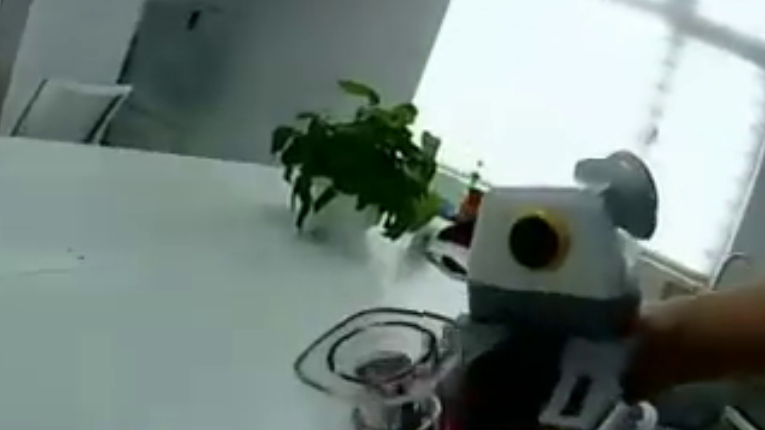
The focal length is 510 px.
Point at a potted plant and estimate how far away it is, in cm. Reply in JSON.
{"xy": [364, 164], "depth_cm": 101.2}
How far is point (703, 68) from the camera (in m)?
1.971
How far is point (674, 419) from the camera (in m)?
1.379
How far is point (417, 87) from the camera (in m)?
2.641
